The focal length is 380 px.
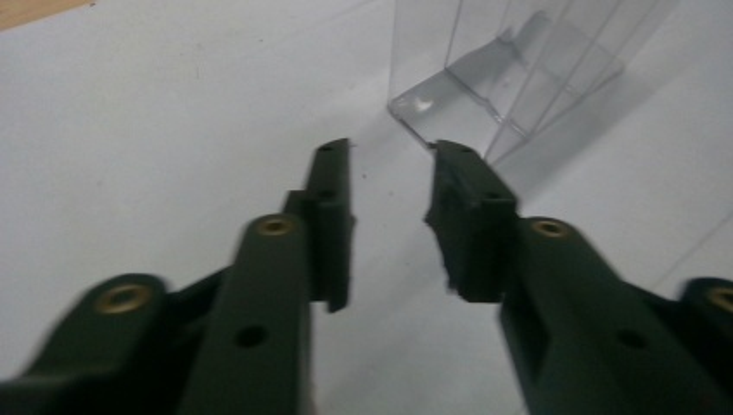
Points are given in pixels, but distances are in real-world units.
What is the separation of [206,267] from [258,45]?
0.418 feet

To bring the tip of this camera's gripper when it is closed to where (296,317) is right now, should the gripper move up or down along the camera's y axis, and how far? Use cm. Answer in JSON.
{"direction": "down", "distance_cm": 2.2}

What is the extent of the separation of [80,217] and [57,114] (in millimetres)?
63

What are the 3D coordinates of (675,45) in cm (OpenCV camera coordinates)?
(17.5, -9.2, 21.1)

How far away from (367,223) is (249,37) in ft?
0.44

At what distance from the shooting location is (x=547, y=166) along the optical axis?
17.1cm

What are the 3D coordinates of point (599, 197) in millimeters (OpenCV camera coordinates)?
(102, -4, 164)

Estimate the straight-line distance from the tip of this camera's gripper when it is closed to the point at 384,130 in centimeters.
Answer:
7.9

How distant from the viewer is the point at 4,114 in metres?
0.18

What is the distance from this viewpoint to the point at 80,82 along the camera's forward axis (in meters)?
0.19

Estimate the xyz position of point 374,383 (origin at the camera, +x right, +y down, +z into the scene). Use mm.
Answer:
(3, 60, 128)

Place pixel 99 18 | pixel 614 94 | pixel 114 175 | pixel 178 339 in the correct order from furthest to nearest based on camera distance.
1. pixel 99 18
2. pixel 614 94
3. pixel 114 175
4. pixel 178 339

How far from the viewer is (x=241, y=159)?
17.1 centimetres

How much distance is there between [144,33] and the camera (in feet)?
0.69

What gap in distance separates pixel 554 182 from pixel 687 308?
0.367 feet

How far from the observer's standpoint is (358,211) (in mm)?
159

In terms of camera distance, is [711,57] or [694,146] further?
[711,57]

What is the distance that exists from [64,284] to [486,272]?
0.15 metres

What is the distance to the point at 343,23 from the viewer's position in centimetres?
21.5

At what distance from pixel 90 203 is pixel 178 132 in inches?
1.89

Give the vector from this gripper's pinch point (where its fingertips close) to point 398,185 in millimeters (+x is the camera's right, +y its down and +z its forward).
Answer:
(9, -5, 58)

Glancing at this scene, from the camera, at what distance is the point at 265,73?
0.20 metres

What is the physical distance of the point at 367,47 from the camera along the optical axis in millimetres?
206

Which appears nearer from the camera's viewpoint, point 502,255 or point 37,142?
point 502,255

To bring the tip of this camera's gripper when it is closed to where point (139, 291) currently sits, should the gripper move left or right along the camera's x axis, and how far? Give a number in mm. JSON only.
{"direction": "left", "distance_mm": 44}

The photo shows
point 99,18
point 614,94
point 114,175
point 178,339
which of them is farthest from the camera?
point 99,18

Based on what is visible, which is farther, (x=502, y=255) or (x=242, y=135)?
(x=242, y=135)
